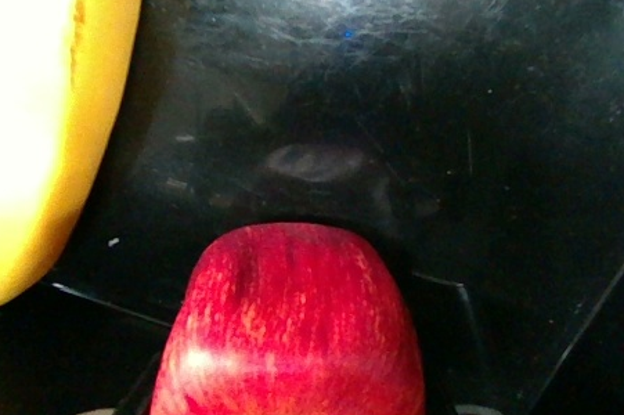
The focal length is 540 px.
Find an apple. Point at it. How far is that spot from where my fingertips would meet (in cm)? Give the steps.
Where the fingertips would meet: pixel (294, 374), depth ≈ 16.4 cm
Apple: pixel (285, 360), depth ≈ 10.0 cm
Ahead = object depth - fingertip depth = 10.0 - 16.4 = -6.4 cm
Right of the fingertips ≈ 0.2 cm
Down from the fingertips ≈ -2.7 cm
Total distance = √(ahead² + right² + down²) = √((-6.4)² + 0.2² + (-2.7)²) = 6.9 cm
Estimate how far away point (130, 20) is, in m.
0.130
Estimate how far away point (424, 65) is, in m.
0.138
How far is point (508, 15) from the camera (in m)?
0.133
